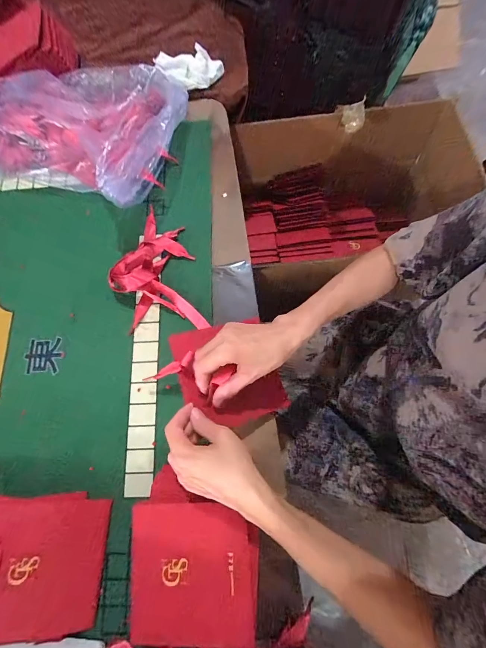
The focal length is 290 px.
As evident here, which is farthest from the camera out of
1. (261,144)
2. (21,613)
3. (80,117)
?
(261,144)

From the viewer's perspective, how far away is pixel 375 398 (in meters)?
0.465

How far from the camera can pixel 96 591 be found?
0.351m

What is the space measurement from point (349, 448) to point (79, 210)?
623 mm

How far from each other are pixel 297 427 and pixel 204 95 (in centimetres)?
65.2

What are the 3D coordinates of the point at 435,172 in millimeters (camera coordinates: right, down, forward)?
(509, -401, 760)

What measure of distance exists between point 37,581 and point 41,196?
22.50 inches

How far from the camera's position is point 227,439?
307mm

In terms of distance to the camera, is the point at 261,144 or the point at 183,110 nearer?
the point at 183,110

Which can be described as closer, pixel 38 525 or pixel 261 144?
pixel 38 525

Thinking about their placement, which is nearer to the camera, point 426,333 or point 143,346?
point 426,333

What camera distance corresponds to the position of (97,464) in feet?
1.341

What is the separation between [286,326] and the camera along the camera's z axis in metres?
0.350

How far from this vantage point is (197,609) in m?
0.319

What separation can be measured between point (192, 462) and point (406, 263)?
357 mm

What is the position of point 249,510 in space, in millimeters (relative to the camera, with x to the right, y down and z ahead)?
(6, 182, 279)

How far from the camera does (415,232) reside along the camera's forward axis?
0.366 m

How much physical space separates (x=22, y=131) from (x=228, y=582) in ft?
2.465

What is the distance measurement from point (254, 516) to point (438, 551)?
86.1cm

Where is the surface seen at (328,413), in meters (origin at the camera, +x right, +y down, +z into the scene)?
(0.158, 0.164, 0.527)

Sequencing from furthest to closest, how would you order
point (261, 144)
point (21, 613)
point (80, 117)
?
point (261, 144) > point (80, 117) > point (21, 613)

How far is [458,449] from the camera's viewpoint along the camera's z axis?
0.927 feet

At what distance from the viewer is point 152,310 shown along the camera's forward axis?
0.460 m
